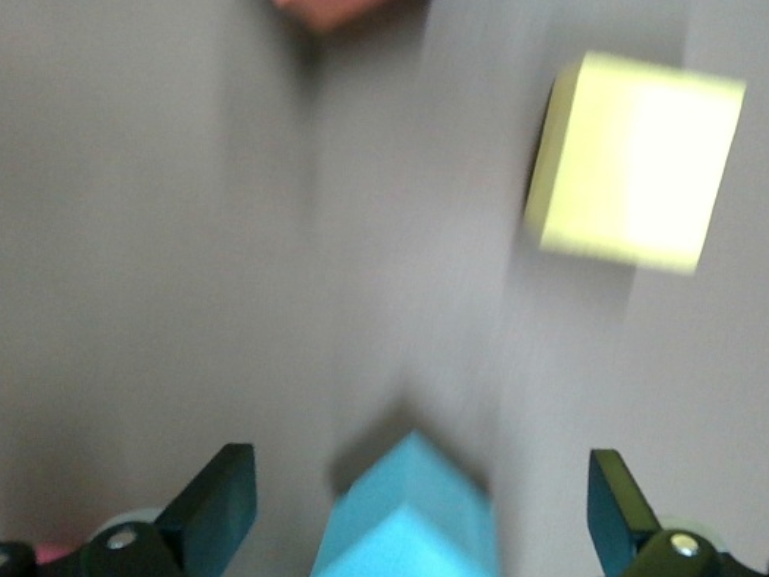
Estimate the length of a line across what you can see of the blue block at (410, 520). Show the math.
True span ≈ 8.3 cm
Edges: (328, 520), (494, 520)
Apparent span = 494 - 328 = 166 px
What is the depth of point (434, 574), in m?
0.243
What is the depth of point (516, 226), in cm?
26.9
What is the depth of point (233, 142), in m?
0.259
